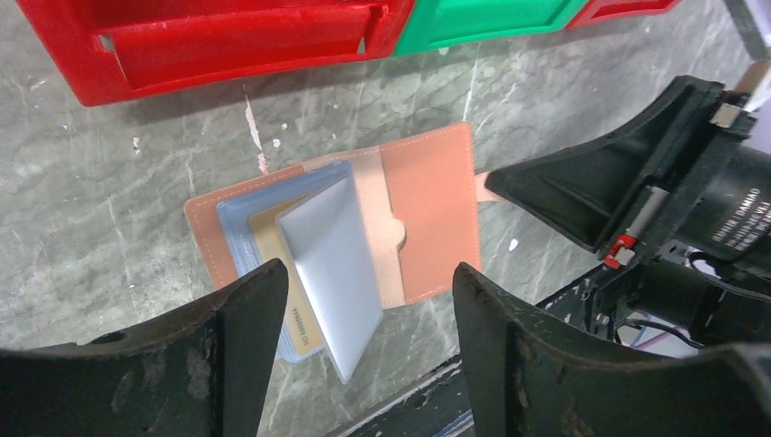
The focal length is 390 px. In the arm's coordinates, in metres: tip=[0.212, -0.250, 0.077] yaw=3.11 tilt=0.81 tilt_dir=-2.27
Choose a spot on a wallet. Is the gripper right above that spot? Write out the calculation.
Wallet: at (362, 214)
Going straight down, the gripper lands at: (315, 231)
Gap right in the picture: about 0.036 m
Gap up in the picture: about -0.001 m
Picture right, in the arm's axes = (cos(yaw), sin(yaw)) = (cos(3.11), sin(3.11)) = (-1.000, 0.032)
Picture up, in the arm's axes = (-sin(yaw), cos(yaw)) = (-0.032, -1.000)
Move = gap right * picture right + gap up * picture up = 0.036 * (-1.000, 0.032) + (-0.001) * (-0.032, -1.000) = (-0.036, 0.002) m
Target = tip + move = (0.212, -0.250) + (-0.036, 0.002) = (0.176, -0.248) m
Distance to move = sqrt((-0.036)^2 + 0.002^2) = 0.036 m
Lined up (within 0.02 m)? 0.036 >= 0.02, so no
